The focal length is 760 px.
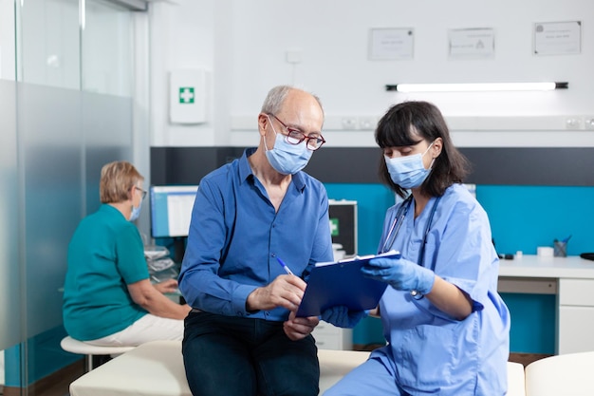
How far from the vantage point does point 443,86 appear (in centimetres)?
453

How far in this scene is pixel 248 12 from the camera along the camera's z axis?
481 cm

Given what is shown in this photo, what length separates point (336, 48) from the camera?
185 inches

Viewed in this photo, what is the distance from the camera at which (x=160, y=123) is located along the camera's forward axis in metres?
4.54

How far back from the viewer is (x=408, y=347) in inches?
78.1

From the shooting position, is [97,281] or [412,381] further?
[97,281]

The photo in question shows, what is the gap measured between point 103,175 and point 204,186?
132 cm

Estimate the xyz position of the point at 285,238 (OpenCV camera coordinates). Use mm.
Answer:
(-35, 122, 2258)

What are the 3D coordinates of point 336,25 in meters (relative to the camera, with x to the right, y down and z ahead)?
(0.24, -1.07, 4.69)

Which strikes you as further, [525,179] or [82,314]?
[525,179]

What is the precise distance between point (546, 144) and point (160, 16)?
2.39m

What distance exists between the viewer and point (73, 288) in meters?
3.29

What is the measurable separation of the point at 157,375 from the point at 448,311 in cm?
94

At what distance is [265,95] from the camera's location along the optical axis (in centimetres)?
475

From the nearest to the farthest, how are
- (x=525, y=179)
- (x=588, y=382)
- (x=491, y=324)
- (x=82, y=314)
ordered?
1. (x=491, y=324)
2. (x=588, y=382)
3. (x=82, y=314)
4. (x=525, y=179)

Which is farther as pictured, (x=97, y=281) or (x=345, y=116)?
(x=345, y=116)

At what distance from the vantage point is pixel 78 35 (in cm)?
391

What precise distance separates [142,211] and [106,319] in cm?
144

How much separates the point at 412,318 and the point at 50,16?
2.47m

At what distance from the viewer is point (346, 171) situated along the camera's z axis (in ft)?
15.3

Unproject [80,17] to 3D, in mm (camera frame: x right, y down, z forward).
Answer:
(-1122, -933, 3912)

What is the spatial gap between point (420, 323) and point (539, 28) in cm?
295

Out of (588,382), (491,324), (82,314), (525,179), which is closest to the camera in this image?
(491,324)
